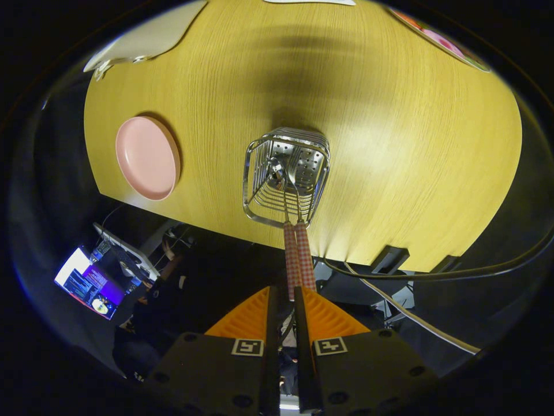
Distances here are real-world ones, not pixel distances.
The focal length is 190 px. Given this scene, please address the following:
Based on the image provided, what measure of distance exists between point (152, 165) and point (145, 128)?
9.8cm

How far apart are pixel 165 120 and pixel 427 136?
0.419 metres

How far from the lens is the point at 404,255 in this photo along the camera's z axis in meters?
0.305

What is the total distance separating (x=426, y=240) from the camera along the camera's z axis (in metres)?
0.281

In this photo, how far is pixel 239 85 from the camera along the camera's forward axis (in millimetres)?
207

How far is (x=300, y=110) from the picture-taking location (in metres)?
0.212

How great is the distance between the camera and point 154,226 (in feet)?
3.632

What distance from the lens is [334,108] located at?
0.651 feet

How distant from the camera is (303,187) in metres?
0.264

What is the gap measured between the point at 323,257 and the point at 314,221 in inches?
4.61

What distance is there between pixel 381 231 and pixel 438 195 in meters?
0.129

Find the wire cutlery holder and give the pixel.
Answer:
(285, 177)

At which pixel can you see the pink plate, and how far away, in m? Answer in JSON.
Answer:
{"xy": [148, 158], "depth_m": 0.325}

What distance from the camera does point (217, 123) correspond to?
0.830ft

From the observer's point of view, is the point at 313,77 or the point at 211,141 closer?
the point at 313,77

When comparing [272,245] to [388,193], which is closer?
[388,193]

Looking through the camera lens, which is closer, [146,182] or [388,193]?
[388,193]

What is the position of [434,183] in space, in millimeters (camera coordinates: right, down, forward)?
(238, -47, 213)

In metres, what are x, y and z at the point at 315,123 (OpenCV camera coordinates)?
(0.048, -0.125, 0.219)
